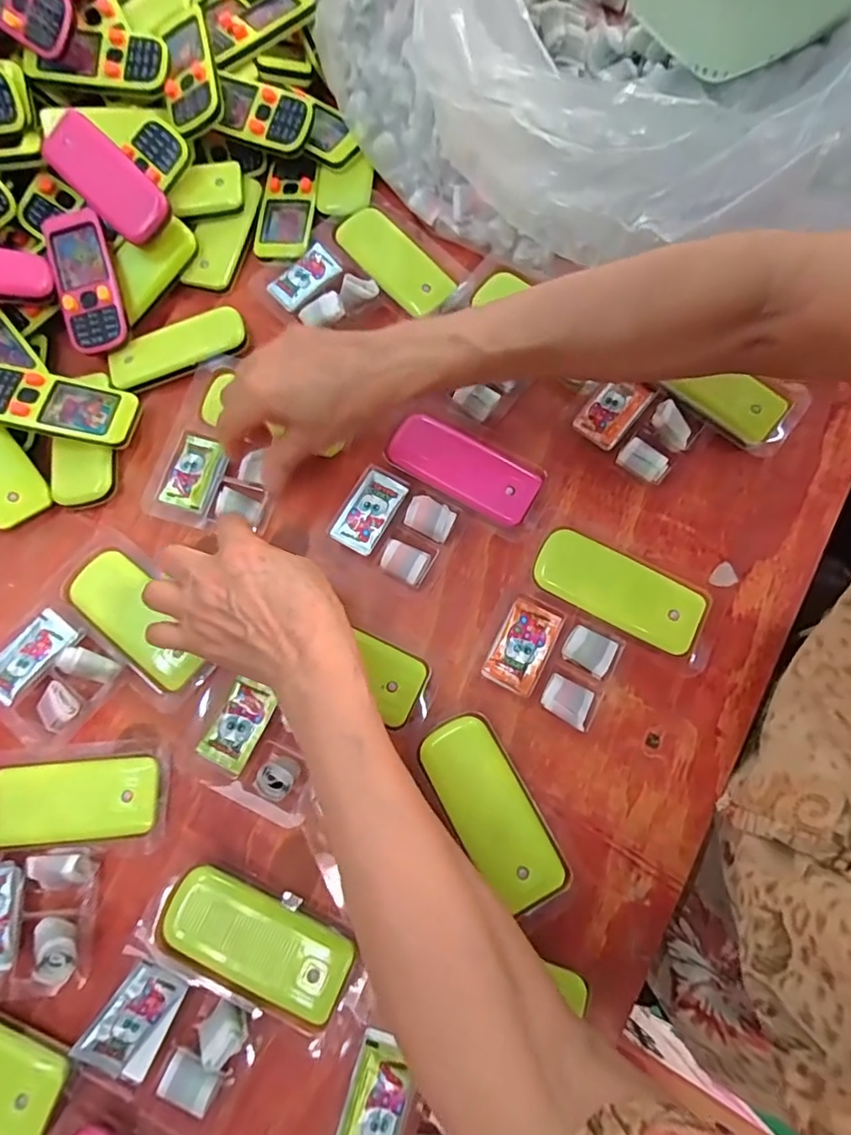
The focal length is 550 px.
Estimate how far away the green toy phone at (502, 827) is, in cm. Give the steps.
Opposite edges: (441, 724), (543, 903)
Real size parallel to the image plane ≈ 11.9 cm
Size in the image = √((543 - 441)² + (903 - 724)²) = 206 px
Depth = focal length × real size / size in the image = 550 × 11.9 / 206 = 31.8 cm
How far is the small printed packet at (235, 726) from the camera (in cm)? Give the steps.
Opposite edges: (262, 684), (215, 765)
Real size parallel to the image plane ≈ 5.7 cm
Size in the image = √((262 - 215)² + (765 - 684)²) = 94 px
Depth = focal length × real size / size in the image = 550 × 5.7 / 94 = 33.4 cm
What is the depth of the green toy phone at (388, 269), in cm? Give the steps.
Opposite edges: (349, 216), (440, 307)
Real size parallel to the image plane ≈ 10.0 cm
Size in the image = √((440 - 349)² + (307 - 216)²) = 129 px
Depth = focal length × real size / size in the image = 550 × 10.0 / 129 = 42.6 cm
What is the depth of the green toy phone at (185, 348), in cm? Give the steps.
Opposite edges: (109, 374), (244, 323)
Real size parallel to the image plane ≈ 10.8 cm
Size in the image = √((244 - 109)² + (374 - 323)²) = 144 px
Depth = focal length × real size / size in the image = 550 × 10.8 / 144 = 41.2 cm
